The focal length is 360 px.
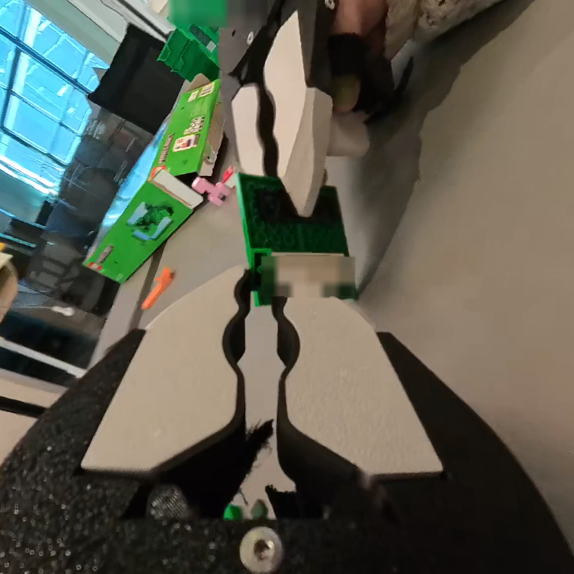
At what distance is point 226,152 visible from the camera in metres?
0.530

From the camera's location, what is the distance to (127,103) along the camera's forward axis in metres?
1.510

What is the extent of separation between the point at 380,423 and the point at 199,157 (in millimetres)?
461

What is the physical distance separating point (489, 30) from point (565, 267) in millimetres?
167

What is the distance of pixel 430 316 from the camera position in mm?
165

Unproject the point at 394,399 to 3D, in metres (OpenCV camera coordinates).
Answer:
(0.022, 0.024, 0.078)

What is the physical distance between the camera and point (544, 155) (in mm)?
162

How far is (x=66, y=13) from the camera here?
356.3 centimetres

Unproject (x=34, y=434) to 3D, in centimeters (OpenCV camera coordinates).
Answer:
(-4.8, 2.8, 6.4)

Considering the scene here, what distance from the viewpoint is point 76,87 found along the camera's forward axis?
448.5 cm

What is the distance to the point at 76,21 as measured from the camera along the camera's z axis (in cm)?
361.7

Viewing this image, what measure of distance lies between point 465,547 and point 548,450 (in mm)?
80

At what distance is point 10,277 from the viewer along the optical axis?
1.389 ft

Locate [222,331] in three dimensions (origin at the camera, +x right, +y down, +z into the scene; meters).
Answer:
(-0.018, 0.012, 0.093)

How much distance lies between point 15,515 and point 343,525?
0.164 feet

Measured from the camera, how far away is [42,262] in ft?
11.809
